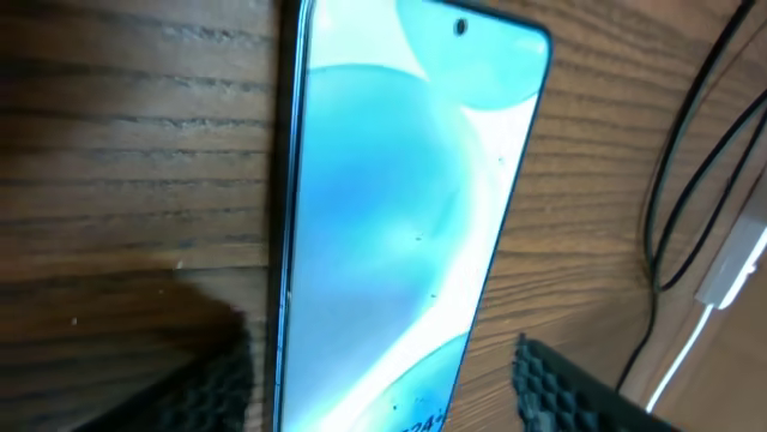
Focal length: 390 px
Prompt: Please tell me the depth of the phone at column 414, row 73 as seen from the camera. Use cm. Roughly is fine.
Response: Around 8 cm

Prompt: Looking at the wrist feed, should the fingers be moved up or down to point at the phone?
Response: Up

